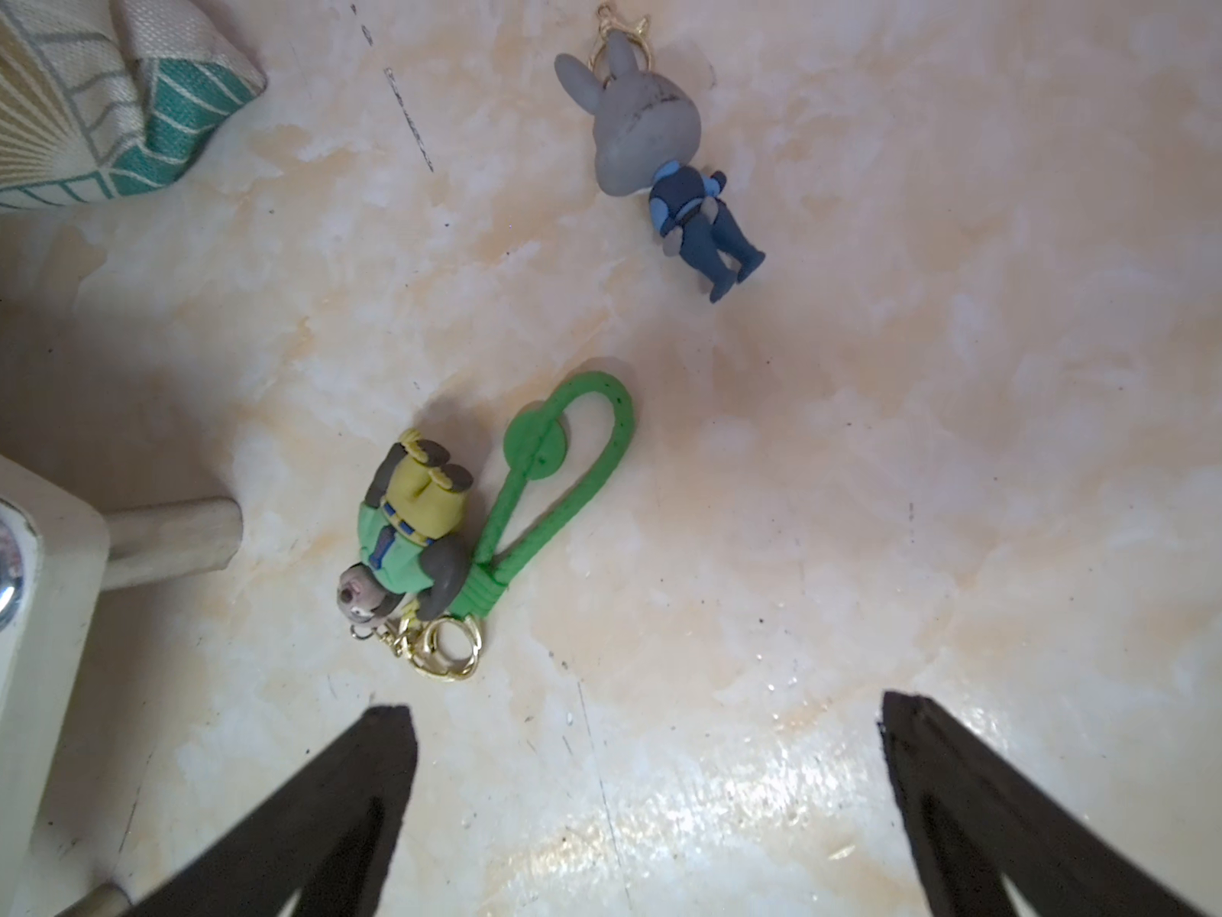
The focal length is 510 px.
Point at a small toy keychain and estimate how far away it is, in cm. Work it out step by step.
Location: (648, 119)
Opposite edges: (598, 181), (700, 134)
Span in the image = √((700 - 598)² + (181 - 134)²) = 112 px
True span ≈ 3.3 cm
Depth = focal length · true span / span in the image = 510 · 3.3 / 112 = 15.0 cm
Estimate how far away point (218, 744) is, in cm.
20.4
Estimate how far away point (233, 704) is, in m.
0.203
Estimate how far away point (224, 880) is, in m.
0.058
